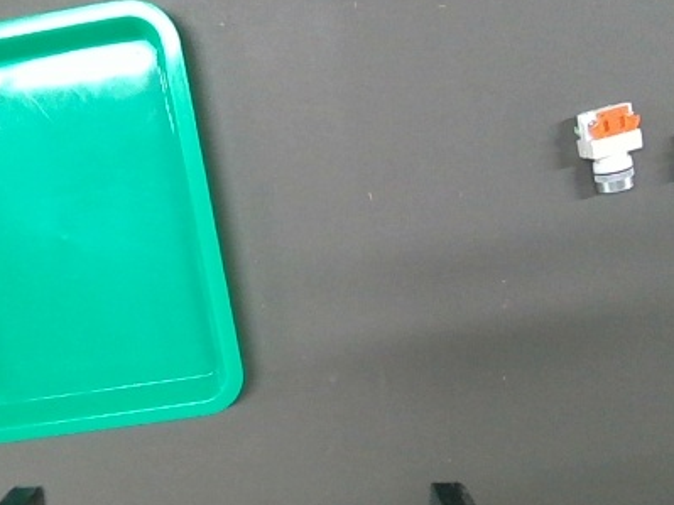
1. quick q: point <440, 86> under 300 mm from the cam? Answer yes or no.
no
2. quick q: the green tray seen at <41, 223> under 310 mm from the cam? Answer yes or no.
no
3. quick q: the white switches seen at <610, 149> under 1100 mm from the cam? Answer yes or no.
yes
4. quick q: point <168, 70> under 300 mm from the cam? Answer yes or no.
no
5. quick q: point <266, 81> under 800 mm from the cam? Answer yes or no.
yes
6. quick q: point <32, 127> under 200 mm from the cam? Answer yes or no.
no
